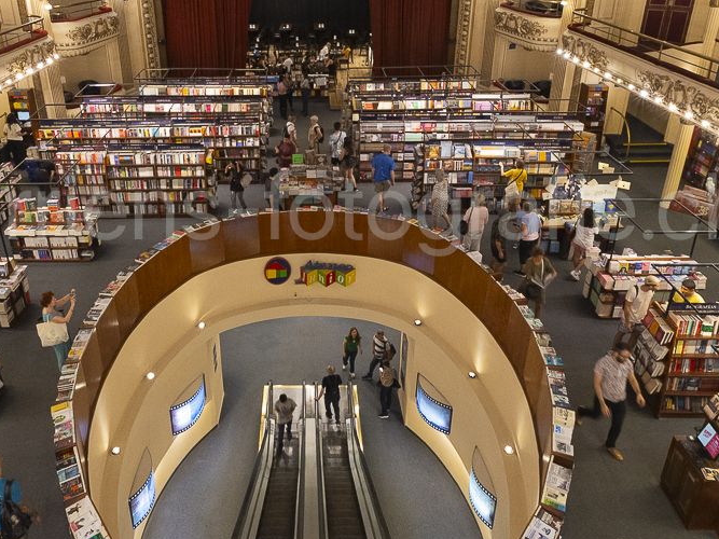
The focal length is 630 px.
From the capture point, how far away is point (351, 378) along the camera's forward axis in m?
11.7

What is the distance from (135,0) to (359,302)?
12.1 meters

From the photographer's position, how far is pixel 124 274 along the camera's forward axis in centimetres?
793

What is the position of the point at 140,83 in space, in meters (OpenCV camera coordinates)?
(-5.80, -4.92, 15.83)

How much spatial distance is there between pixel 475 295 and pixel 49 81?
12034mm

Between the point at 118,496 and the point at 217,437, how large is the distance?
11.8 ft

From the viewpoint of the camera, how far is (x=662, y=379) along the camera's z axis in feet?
24.9

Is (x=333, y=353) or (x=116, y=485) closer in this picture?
(x=116, y=485)

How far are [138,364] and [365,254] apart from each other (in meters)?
3.91

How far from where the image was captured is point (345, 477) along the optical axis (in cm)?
1041

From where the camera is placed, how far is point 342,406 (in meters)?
11.6

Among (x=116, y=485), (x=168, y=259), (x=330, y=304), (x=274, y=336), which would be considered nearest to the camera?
(x=116, y=485)

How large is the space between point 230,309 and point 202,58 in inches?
436

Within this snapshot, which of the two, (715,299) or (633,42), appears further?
(633,42)

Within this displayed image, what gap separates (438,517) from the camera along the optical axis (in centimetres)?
930

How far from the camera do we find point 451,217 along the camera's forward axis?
454 inches

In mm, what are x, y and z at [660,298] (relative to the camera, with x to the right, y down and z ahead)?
(3916, 345, 8700)

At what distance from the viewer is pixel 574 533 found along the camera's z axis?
618 centimetres

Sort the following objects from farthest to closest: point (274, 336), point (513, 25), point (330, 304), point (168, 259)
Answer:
point (513, 25), point (274, 336), point (330, 304), point (168, 259)

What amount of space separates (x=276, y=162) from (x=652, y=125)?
9339 mm

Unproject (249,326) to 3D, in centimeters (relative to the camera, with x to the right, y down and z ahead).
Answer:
(-239, 119, 1340)

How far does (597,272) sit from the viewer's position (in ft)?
29.4
